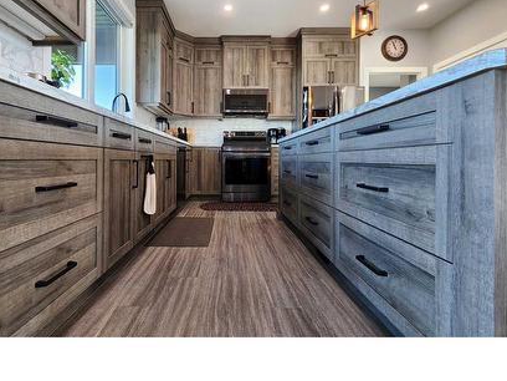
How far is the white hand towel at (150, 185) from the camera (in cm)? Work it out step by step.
Edges: (150, 162), (150, 215)
Actual span ≈ 38.4 cm
Span in pixels = 215 - 162 = 53 px
Focal length ≈ 280 px
Distance from the camera = focal length · actual span / span in pixels = 280 · 38.4 / 53 = 202.9 cm
